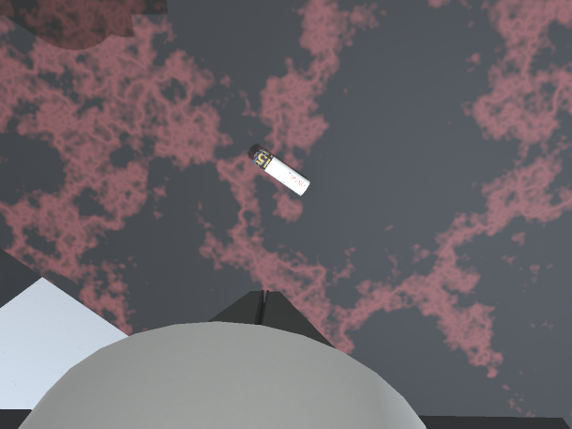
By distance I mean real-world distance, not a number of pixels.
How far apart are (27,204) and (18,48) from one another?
0.13 m

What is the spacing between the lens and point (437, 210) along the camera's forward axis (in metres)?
0.40

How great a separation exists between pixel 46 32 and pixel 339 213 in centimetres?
28.2

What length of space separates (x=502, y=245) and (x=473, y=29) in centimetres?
18.1

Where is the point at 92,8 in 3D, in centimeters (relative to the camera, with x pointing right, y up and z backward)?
(-15.3, 16.2, -36.9)

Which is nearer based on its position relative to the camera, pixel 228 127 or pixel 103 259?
pixel 228 127

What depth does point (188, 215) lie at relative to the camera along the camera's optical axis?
41.4 cm

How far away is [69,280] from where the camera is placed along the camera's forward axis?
441 millimetres

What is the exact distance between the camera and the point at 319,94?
1.237 feet

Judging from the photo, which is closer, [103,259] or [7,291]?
[103,259]

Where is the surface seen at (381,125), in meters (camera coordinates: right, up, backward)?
(0.078, 0.073, -0.381)

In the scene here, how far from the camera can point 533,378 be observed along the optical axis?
0.44 meters

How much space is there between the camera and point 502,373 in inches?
17.34

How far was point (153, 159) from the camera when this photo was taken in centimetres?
40.1

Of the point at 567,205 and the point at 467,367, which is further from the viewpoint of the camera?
the point at 467,367

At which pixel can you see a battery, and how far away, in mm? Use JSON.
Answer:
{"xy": [280, 172], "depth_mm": 383}

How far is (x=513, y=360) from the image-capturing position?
0.44 metres

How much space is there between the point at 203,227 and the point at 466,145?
0.772 feet
